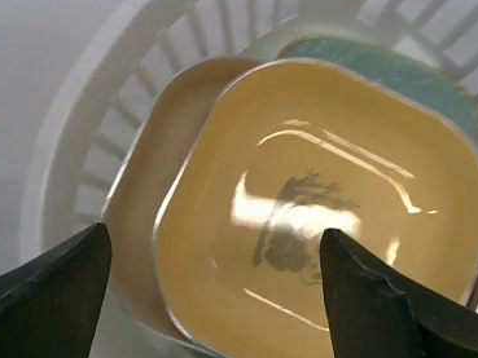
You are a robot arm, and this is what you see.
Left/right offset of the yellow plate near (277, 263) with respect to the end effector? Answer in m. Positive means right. 0.027
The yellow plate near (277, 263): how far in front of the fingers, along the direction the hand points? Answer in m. 0.047
